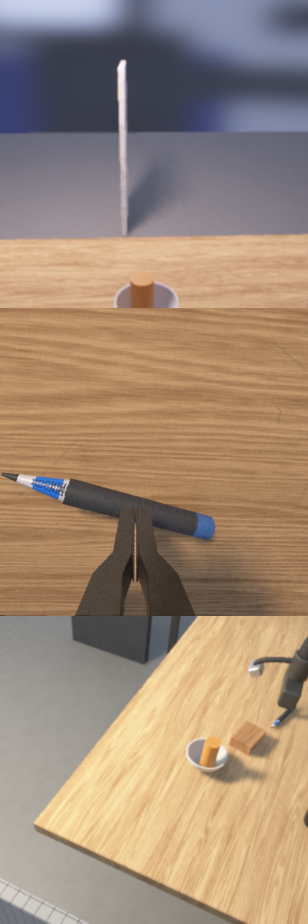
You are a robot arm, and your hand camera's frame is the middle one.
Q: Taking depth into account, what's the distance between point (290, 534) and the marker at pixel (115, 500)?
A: ~131 mm.
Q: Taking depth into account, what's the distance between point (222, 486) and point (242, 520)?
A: ~35 mm.
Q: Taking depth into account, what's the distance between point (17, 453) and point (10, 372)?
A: ~43 mm.
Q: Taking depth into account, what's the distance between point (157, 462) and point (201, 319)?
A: ~72 mm.
